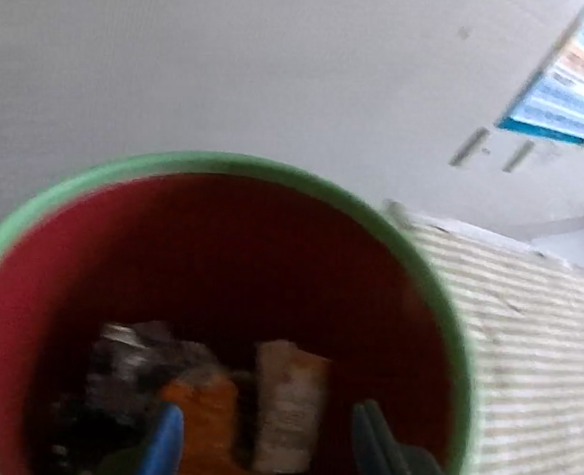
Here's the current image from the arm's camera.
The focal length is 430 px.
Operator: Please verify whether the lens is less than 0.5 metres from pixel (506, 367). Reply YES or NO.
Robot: YES
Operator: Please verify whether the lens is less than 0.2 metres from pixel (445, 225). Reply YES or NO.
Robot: NO
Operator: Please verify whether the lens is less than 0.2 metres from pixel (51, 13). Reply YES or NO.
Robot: NO
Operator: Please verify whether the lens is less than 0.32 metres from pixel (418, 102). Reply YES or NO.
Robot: NO
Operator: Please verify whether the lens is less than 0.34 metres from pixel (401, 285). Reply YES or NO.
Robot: YES
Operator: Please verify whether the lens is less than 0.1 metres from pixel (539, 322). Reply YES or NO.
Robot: NO
